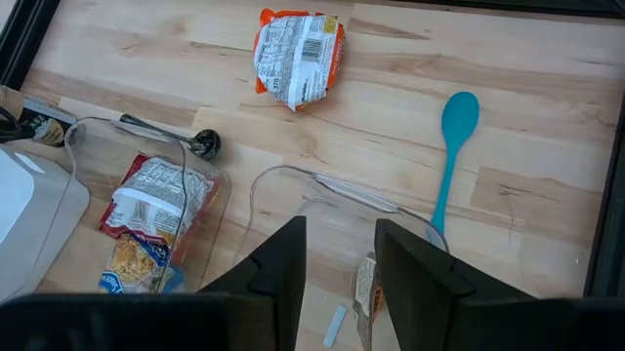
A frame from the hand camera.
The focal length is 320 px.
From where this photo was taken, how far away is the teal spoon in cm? 33.6 centimetres
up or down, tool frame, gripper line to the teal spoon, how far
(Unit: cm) up by 0.3 centimetres
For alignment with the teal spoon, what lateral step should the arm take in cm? right by 14.7 centimetres
